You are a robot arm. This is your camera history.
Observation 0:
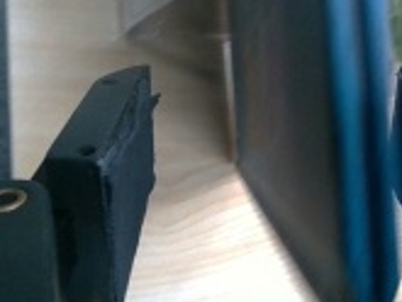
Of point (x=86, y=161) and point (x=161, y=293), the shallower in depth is point (x=86, y=161).
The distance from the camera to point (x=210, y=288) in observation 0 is 34.9 centimetres.
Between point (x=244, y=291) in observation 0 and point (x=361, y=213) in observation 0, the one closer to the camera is point (x=361, y=213) in observation 0.
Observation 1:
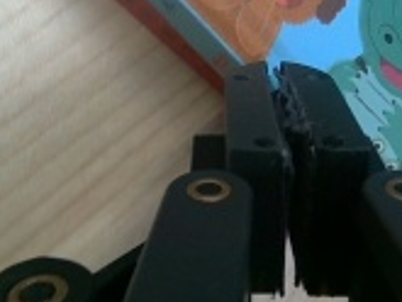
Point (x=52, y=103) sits 10.8 centimetres from the camera.
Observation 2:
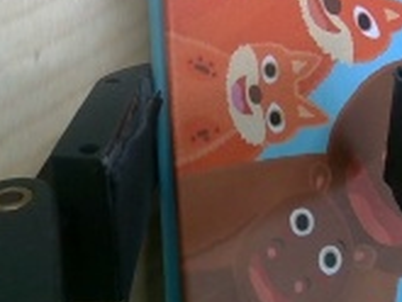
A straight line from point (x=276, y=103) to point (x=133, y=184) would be 3.8 centimetres long.
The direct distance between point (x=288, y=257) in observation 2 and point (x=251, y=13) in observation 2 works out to 4.8 centimetres.
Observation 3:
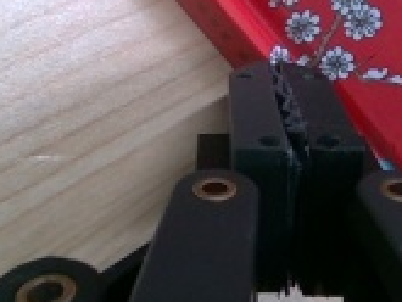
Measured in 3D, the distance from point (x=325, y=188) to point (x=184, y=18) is 4.3 centimetres.
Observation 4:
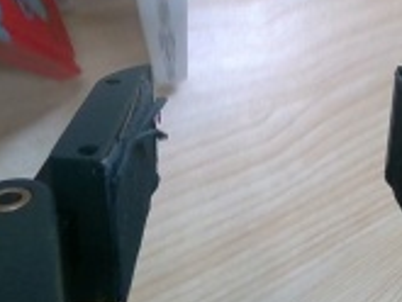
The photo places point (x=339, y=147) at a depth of 29.0 centimetres.
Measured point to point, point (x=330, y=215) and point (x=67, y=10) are 16.9 centimetres apart.
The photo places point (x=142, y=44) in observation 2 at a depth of 10.9 centimetres.
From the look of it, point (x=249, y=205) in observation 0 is 36.1 centimetres from the camera.
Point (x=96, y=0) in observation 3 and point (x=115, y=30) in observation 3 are 0.7 centimetres apart.
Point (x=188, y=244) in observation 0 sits 34.4 centimetres from the camera.
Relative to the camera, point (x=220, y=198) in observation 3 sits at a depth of 6.9 centimetres.
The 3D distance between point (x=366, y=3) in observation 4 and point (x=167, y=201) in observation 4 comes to 18.1 centimetres.
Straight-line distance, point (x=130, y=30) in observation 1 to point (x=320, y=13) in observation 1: 4.4 centimetres.
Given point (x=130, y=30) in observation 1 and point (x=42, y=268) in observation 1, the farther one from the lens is point (x=130, y=30) in observation 1.
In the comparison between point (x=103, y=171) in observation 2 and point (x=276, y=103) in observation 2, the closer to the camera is point (x=103, y=171) in observation 2.
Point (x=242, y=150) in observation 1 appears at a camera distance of 7.5 centimetres.
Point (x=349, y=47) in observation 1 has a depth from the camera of 12.2 centimetres.
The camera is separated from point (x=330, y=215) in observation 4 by 27.8 centimetres.
